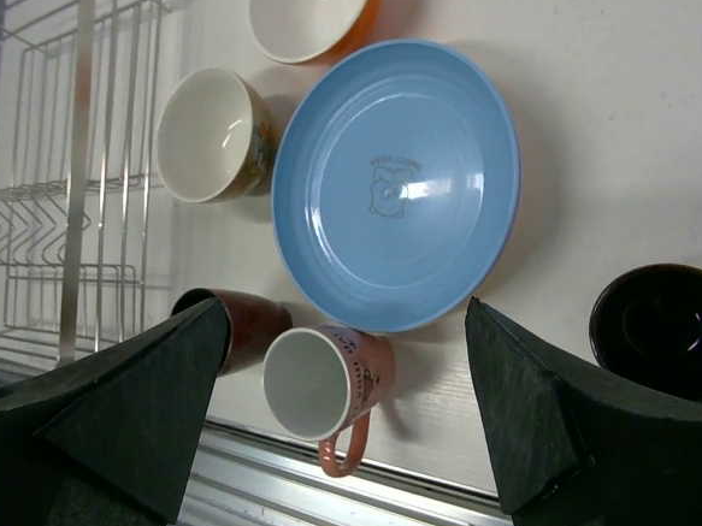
Input: Along the viewing direction, how far away is the point at (9, 130)? In centimetres, please.
Output: 67.6 centimetres
Input: I'd like the distance from the camera to the point at (472, 478). In centimetres, please.
Output: 32.5 centimetres
Input: Give the depth of the point at (423, 525) relative to the camera. In centimetres, please.
Output: 34.1 centimetres
Input: distance from camera to the point at (549, 246)? In centimetres, please.
Output: 30.6 centimetres
Input: Find the distance between the point at (670, 148) and the camera. In centimetres, please.
Output: 27.3 centimetres
Input: Can you tell me which is farther away, the point at (301, 502) or the point at (485, 149)?
Output: the point at (301, 502)
